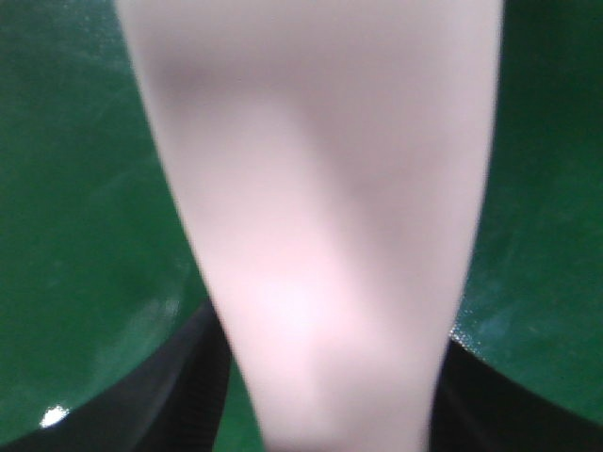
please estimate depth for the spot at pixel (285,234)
Roughly 77 millimeters from the viewpoint.

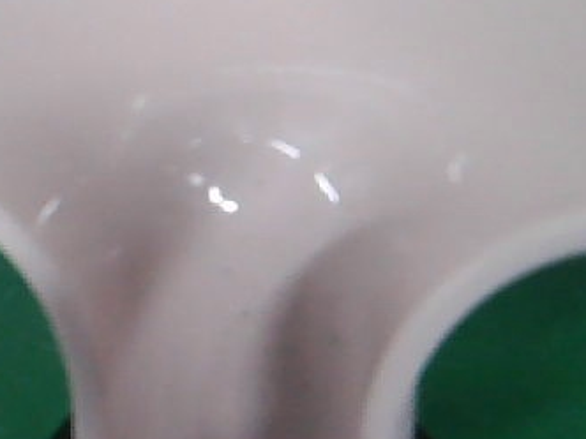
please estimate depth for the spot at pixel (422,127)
Roughly 121 millimeters from the viewpoint.

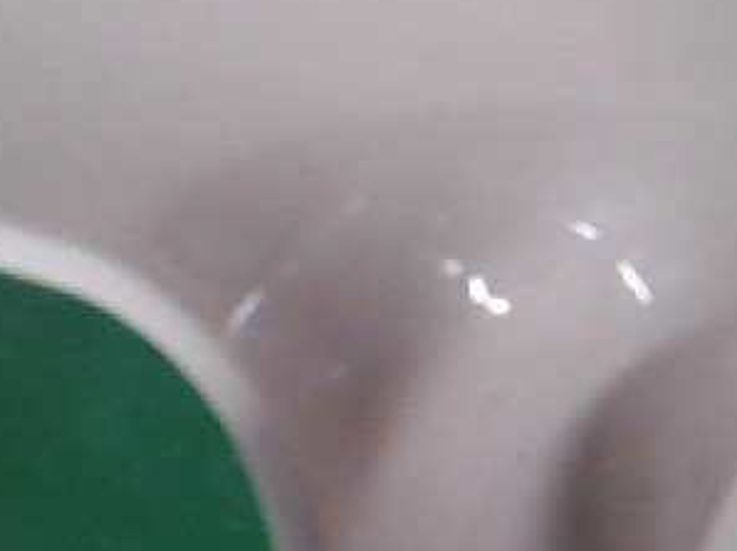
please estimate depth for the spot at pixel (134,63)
Roughly 119 millimeters from the viewpoint.

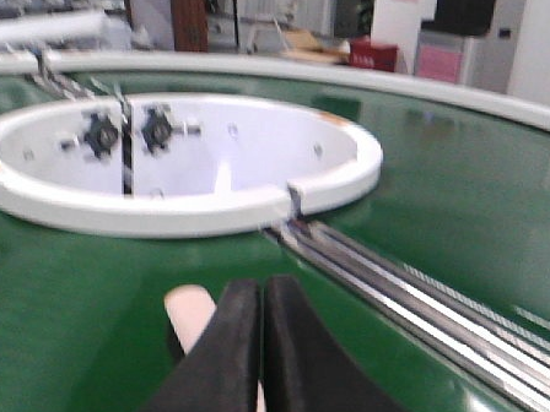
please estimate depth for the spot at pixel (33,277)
Roughly 617 millimeters from the viewpoint.

